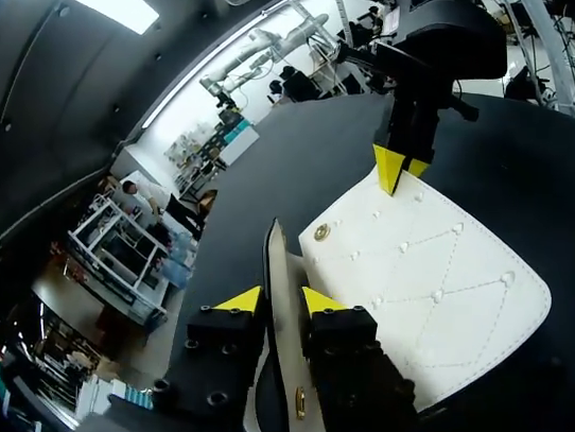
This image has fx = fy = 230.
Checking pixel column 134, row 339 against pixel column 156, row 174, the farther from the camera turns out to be pixel column 156, row 174.
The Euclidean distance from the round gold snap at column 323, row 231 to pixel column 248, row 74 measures 2.67 metres.
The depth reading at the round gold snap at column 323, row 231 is 0.21 metres.
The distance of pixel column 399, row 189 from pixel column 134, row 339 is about 4.63 metres.
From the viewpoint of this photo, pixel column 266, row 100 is 5.08 metres away.
